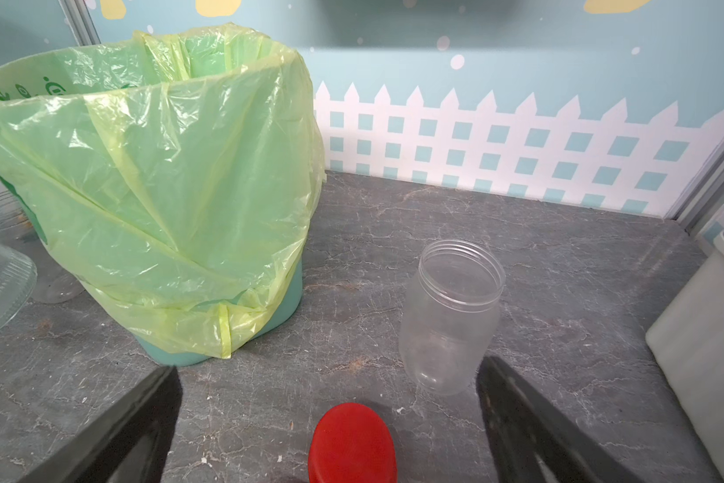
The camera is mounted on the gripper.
Between the green bag and the red lid at (353, 454), the one that lies farther from the camera is the red lid.
The estimated width of the green bag is 8.0 in.
The green bag at (154, 142) lies at a distance from the red lid at (353, 454) of about 9.7 in.
The overall length of the green bag works out to 11.7 in.
